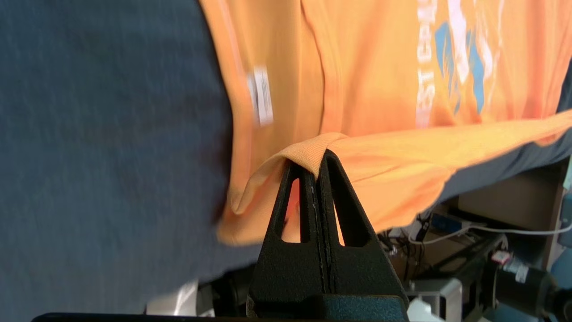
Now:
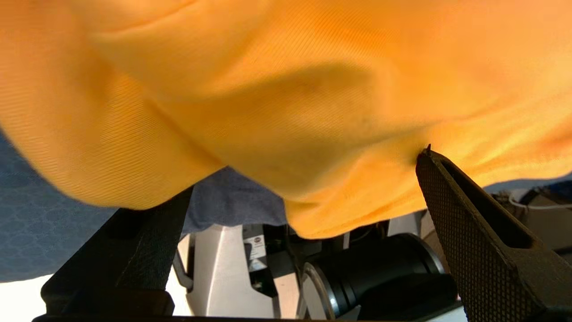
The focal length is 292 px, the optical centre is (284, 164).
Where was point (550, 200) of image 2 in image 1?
[434, 234]
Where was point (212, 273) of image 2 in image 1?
out of view
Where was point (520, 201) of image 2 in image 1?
[416, 239]
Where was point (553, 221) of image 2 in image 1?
[441, 251]
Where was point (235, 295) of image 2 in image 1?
out of view
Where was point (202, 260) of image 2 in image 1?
out of view
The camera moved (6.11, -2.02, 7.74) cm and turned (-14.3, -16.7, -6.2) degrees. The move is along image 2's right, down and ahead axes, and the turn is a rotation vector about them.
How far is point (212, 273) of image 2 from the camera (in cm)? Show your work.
In image 1: out of view, so can't triangulate
Estimated depth ≈ 52.6 cm
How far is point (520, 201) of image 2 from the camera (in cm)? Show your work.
In image 1: (416, 239)
Lens distortion: small
Without the rotation = (416, 239) rotated by (14.3, 16.7, 6.2) degrees = (522, 192)
Shift in y = 192 - 201 = -9 px, too small to triangulate
Estimated depth ≈ 103.4 cm
